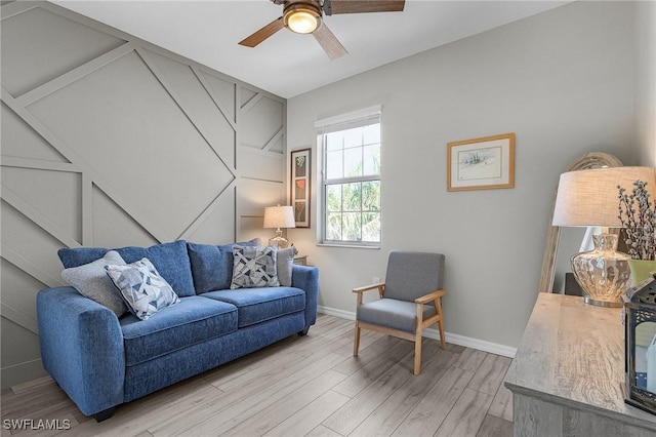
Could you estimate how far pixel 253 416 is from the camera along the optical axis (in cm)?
191

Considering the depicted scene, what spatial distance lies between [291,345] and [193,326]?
1.06 metres

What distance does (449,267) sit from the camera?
10.0ft

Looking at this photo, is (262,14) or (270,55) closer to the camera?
(262,14)

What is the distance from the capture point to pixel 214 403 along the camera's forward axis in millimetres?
2055

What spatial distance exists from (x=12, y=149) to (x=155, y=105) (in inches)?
46.0

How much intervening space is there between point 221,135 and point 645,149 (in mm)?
3620

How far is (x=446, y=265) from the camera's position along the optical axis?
3074 mm

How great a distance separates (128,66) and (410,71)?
271 cm

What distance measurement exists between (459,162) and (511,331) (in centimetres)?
155

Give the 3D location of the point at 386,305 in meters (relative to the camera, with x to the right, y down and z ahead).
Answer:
(0.51, 0.74, 2.75)

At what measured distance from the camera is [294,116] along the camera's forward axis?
14.3 ft

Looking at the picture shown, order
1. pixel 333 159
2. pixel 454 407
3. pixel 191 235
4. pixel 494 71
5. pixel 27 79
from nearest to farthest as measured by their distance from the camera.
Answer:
1. pixel 454 407
2. pixel 27 79
3. pixel 494 71
4. pixel 191 235
5. pixel 333 159

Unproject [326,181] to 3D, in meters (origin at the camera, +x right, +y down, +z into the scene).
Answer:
(-0.02, -0.48, 4.12)

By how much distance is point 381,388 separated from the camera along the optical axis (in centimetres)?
222

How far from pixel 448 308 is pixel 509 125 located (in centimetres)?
174

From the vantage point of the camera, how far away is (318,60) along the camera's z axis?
11.2ft

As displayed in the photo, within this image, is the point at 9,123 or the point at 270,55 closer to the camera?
the point at 9,123

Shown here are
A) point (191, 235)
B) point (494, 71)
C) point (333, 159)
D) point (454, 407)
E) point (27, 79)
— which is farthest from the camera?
point (333, 159)

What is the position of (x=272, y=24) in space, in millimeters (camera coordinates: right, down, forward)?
(-380, -1322, 2178)

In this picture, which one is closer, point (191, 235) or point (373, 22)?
point (373, 22)

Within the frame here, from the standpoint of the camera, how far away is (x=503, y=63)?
2.78m

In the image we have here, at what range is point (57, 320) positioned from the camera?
1967mm
